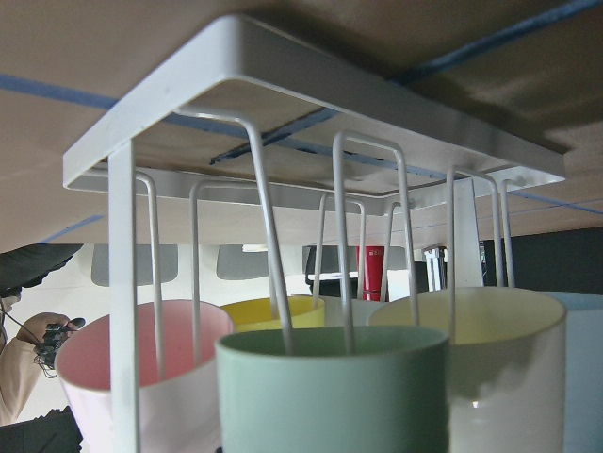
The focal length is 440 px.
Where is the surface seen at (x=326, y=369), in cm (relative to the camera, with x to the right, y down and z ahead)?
(0.6, 3.3, 10.3)

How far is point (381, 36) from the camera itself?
0.112 meters

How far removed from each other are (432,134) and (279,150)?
0.075 m

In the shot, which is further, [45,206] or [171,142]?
[45,206]

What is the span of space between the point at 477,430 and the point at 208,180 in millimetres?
165

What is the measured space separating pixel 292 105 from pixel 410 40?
0.165ft

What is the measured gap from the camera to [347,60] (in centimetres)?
12.4

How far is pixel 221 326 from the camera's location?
8.70 inches

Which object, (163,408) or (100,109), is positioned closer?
(100,109)

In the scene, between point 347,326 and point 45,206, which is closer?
point 347,326

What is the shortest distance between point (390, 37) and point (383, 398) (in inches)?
3.54

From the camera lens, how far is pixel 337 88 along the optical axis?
120mm

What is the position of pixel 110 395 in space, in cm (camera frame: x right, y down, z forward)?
(-7.1, 6.2, 16.2)

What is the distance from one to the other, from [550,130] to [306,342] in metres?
0.146

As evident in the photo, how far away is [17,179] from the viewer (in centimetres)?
22.4

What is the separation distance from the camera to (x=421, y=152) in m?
0.223

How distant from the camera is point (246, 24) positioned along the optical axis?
10.0 centimetres

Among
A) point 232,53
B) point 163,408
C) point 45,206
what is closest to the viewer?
point 232,53

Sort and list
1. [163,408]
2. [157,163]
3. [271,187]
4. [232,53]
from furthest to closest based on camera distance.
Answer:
[271,187] → [157,163] → [163,408] → [232,53]

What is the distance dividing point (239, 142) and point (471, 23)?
0.351ft

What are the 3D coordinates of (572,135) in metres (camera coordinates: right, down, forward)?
(0.130, -0.045, 0.210)

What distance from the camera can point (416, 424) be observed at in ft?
0.351

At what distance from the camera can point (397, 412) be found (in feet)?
0.342
